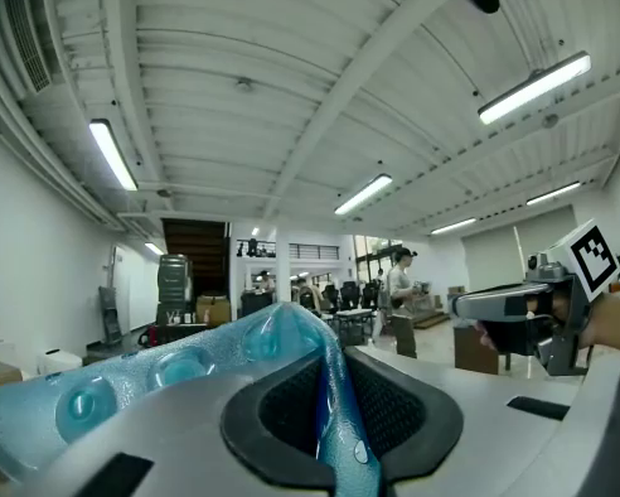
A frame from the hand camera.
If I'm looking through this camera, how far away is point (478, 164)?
Estimated at 208.3 centimetres.

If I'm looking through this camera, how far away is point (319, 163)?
Estimated at 237.4 centimetres.

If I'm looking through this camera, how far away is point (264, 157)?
Estimated at 224.0 centimetres.

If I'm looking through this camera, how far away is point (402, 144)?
Estimated at 196.3 centimetres.

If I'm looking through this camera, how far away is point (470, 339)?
Estimated at 136.9 centimetres.

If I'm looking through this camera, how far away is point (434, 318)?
Estimated at 485.6 centimetres.

